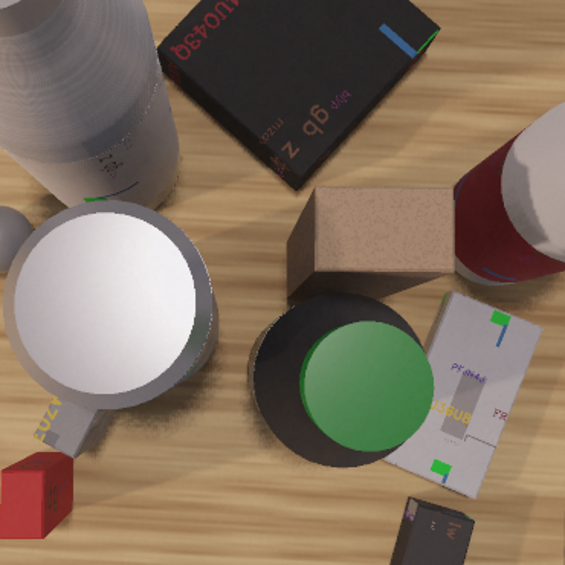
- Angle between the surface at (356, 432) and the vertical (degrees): 90
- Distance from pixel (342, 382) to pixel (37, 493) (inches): 5.4
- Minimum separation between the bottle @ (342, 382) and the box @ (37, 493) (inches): 3.0
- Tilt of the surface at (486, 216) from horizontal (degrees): 90
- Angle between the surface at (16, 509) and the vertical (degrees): 90
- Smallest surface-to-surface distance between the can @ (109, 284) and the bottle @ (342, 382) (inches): 0.6
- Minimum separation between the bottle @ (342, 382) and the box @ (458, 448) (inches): 0.6
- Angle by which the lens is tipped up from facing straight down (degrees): 6
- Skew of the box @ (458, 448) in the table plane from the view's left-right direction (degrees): 67
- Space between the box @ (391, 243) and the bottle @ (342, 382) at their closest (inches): 0.2
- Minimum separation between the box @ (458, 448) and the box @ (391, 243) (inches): 1.0
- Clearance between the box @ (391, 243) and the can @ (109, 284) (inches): 1.1
